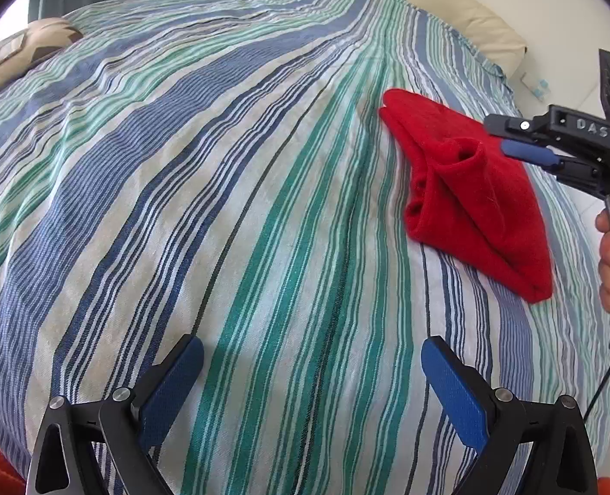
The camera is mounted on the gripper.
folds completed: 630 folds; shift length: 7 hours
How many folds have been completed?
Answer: 630 folds have been completed.
Which has more distance from the camera: the striped bedspread at <227, 191> or the point at <118, 295>?
Answer: the striped bedspread at <227, 191>
Work out how much farther the red garment at <473, 191> lies from the camera than the point at <130, 245> does. Measure in centimetres.
Answer: 5.5cm
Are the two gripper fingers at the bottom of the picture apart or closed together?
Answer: apart
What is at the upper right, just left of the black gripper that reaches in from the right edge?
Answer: a piece of red cloth
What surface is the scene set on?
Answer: It is a bed with a striped cover.
